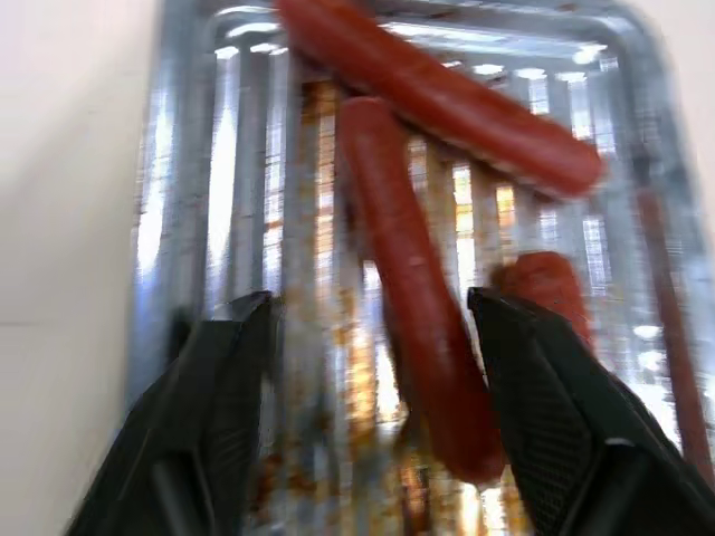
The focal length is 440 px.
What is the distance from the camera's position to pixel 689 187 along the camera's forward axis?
0.125m

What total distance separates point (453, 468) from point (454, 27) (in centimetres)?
12.0

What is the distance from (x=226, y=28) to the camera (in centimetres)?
11.6

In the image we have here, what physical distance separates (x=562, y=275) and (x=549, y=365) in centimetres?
4.9

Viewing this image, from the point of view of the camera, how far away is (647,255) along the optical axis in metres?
0.124

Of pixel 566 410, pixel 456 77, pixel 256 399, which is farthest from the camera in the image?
pixel 456 77

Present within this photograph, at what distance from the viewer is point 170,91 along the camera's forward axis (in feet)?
0.357

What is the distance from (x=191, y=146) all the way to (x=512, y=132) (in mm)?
82

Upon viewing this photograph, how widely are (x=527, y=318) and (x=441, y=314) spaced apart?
0.024 m

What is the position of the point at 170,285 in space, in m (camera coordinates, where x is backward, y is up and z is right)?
(-0.099, -0.004, -0.041)

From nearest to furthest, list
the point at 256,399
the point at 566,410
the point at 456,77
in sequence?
1. the point at 566,410
2. the point at 256,399
3. the point at 456,77

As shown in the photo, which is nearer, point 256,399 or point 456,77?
point 256,399

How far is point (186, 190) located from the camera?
105 mm

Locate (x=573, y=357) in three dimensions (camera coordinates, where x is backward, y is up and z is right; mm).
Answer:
(-67, -14, 34)

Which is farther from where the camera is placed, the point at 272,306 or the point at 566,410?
the point at 272,306

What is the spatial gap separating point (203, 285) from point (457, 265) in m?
0.064

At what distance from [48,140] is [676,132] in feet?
0.556

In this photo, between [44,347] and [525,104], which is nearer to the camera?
[44,347]

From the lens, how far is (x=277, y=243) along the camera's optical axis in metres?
0.109

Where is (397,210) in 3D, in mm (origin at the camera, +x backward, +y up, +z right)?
(-104, 13, 11)

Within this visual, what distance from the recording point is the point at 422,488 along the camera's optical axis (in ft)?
0.335

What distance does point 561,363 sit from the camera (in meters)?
0.066

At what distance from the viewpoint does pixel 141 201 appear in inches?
4.02
